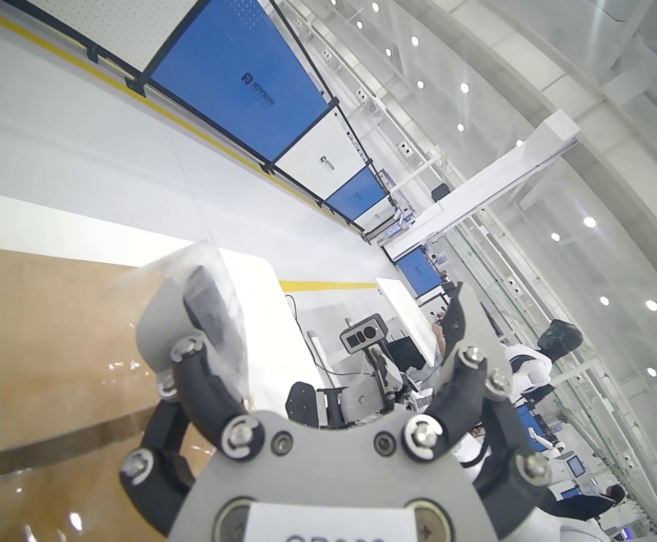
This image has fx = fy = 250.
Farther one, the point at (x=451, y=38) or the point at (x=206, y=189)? point at (x=451, y=38)
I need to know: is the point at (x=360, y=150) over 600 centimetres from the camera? No
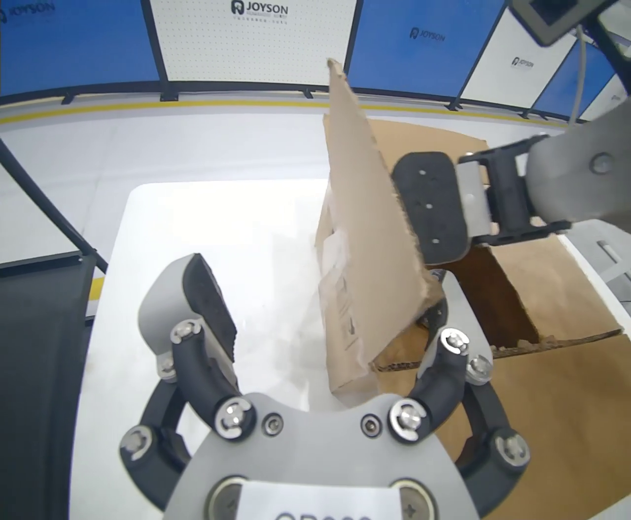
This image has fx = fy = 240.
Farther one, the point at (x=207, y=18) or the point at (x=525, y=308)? point at (x=207, y=18)
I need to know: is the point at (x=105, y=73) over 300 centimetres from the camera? No
